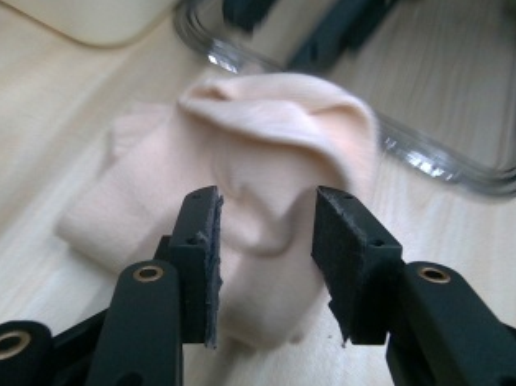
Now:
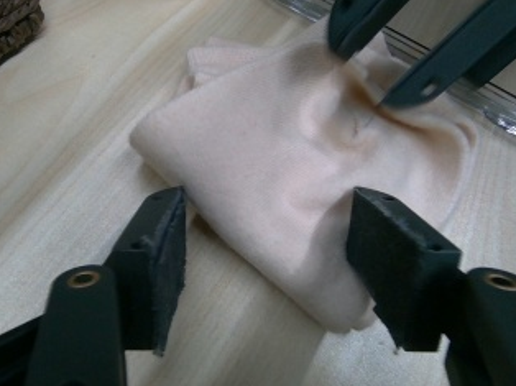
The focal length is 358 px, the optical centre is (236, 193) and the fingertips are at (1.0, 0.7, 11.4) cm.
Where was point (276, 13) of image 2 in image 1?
[194, 64]
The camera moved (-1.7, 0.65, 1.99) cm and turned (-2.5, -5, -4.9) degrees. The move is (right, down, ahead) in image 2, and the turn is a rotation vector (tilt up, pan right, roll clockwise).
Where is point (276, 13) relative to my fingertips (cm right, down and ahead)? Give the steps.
Same point in image 1: (194, 64)
Lens distortion: small
Without the rotation = (194, 64) rotated by (2.5, 5, 4.9) degrees = (237, 45)
Disparity in x = 237 − 276 = -39 px
Pixels from centre = 237 − 236 = 1 px
Depth = (focal length × move right − pixels from centre × move ahead) ÷ disparity = (358 × (-1.7) − 1 × 1.99) ÷ (-39) = (-608.6 − 1.99) ÷ (-39) = -610.59 ÷ (-39) = 15.7 cm
Right of the camera = (x − centre x) × depth ÷ focal length = (276 − 236) × 15.7 ÷ 358 = 1.8 cm
Down from the camera = (y − centre y) × depth ÷ focal length = (13 − 193) × 15.7 ÷ 358 = -7.9 cm
From the fingertips = (right, down, depth) − fingertips = (1.8, -7.9, 15.7) − (1.0, 0.7, 11.4) = (0.8, -8.6, 4.3) cm
Between the fingers? no
